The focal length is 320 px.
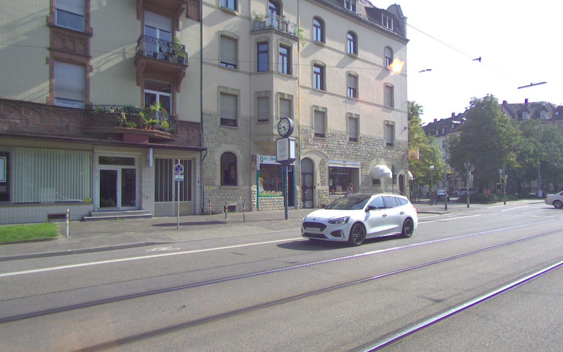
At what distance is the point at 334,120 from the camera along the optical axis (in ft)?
84.3

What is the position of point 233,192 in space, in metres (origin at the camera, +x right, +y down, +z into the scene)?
(-2.97, 0.99, 19.79)

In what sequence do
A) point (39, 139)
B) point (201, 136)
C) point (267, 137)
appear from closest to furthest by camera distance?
point (39, 139)
point (201, 136)
point (267, 137)

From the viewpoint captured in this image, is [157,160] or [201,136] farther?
[201,136]

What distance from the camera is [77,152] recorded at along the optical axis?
588 inches

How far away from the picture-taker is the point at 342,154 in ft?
85.3

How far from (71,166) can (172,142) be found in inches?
186

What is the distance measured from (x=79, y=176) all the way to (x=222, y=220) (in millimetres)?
7022

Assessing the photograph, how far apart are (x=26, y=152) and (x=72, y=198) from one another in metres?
2.59

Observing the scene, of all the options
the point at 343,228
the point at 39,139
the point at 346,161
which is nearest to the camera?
the point at 343,228

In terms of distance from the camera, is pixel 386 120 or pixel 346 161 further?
pixel 386 120

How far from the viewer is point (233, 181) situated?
66.4 ft

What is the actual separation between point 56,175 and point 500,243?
17.1 metres

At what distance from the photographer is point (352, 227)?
9.16 meters

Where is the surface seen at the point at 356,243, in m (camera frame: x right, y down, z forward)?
(2.12, 1.83, 9.21)

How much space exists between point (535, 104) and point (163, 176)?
88429 millimetres

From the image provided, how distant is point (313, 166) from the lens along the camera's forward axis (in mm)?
24072

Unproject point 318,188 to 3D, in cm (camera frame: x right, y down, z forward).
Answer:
(272, 87, 2420)

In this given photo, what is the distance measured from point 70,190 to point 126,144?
3.25m

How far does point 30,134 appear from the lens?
13.2m

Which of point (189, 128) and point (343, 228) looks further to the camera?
point (189, 128)

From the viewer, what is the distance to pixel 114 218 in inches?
583

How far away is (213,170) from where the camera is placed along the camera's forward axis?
752 inches
